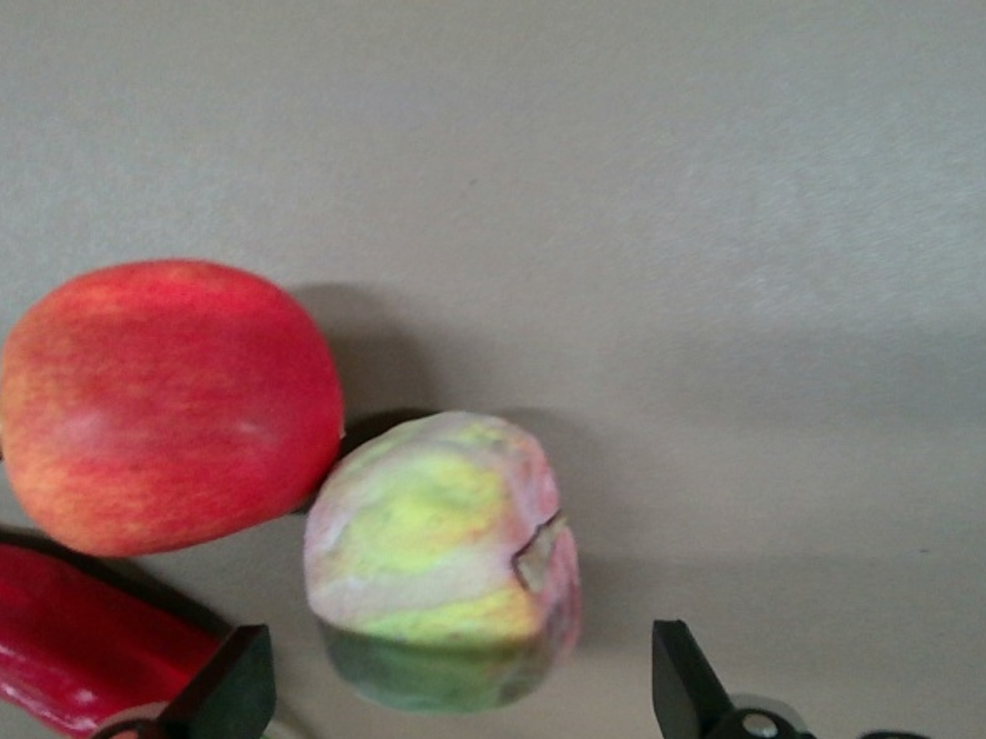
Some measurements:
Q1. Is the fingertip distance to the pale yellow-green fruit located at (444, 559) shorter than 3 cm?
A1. no

